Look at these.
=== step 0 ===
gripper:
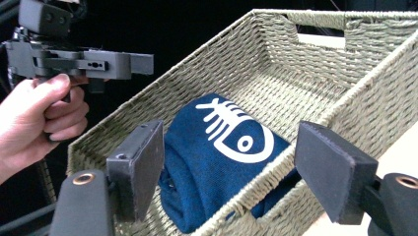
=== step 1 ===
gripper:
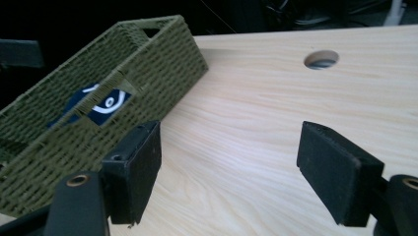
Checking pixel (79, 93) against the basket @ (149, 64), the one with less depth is the basket @ (149, 64).
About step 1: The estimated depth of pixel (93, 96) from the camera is thirty centimetres.
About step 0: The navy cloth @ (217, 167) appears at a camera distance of twenty-six centimetres.
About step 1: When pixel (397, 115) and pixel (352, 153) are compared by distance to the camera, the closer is pixel (352, 153).
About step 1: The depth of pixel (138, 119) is thirty-six centimetres.
